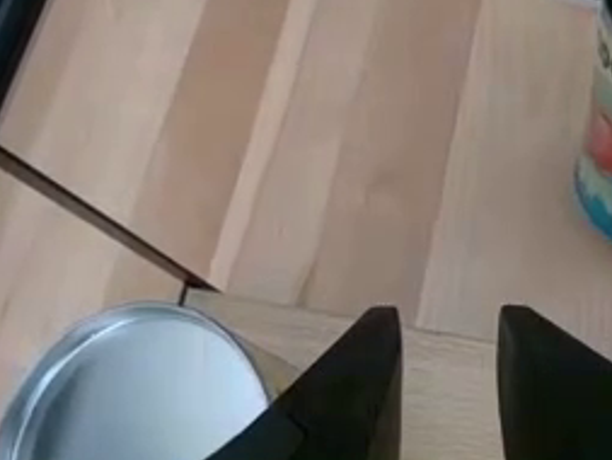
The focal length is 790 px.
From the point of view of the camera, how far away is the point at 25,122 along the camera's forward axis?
413 millimetres

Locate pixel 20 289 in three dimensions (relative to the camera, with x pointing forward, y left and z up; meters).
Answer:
(0.376, 0.131, -0.027)

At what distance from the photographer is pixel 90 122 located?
0.399m

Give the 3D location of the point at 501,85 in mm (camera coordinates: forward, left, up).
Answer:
(331, -85, 62)

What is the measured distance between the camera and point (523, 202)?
310mm

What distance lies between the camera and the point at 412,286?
12.30 inches

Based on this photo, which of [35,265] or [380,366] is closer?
[380,366]

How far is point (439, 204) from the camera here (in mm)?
321

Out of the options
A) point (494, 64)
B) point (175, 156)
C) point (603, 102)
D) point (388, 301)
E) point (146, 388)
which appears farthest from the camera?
point (175, 156)

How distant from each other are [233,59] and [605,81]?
208mm

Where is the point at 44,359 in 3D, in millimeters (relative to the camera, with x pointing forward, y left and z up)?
(188, 60, -30)

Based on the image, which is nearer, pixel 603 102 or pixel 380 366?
pixel 380 366

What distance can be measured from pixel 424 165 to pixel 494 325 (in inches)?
2.97

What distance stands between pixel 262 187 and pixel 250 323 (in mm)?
87

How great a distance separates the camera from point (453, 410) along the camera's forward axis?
9.73 inches

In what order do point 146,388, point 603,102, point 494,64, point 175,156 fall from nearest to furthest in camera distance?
point 146,388 < point 603,102 < point 494,64 < point 175,156

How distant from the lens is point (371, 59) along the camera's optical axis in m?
0.358

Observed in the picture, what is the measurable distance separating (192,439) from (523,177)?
0.630 ft

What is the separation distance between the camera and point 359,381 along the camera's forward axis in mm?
81

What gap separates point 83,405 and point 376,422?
127 mm

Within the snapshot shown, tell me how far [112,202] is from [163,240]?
37mm

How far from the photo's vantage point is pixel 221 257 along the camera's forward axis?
0.346 m
